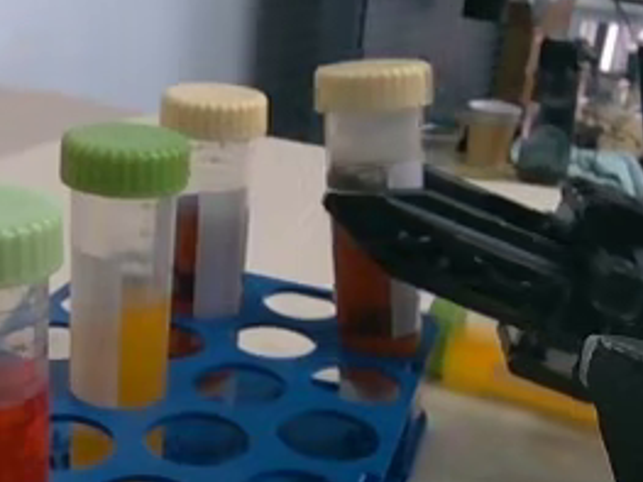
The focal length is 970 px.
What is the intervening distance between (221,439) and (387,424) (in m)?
0.05

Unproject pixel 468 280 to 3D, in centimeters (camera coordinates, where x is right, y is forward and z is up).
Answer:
(4.2, 29.1, -1.2)

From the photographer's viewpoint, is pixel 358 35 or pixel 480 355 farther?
pixel 358 35

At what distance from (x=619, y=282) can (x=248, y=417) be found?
0.362ft

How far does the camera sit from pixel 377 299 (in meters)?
0.31

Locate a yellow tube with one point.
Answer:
(509, 382)

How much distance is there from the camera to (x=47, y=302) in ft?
0.63

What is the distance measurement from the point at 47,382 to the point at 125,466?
4.3cm

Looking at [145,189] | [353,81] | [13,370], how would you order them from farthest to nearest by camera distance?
[353,81] > [145,189] > [13,370]

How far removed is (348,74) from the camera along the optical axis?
0.961 ft

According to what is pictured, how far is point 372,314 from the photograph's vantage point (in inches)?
12.22

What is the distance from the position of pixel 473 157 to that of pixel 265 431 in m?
1.17

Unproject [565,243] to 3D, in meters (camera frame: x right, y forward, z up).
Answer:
(0.070, 0.294, -0.001)

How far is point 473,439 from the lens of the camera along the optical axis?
357mm

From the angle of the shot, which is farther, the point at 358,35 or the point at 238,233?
the point at 358,35

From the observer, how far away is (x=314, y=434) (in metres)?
0.27

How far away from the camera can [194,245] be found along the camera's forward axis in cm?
31.5

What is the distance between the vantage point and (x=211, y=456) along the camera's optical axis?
0.26m
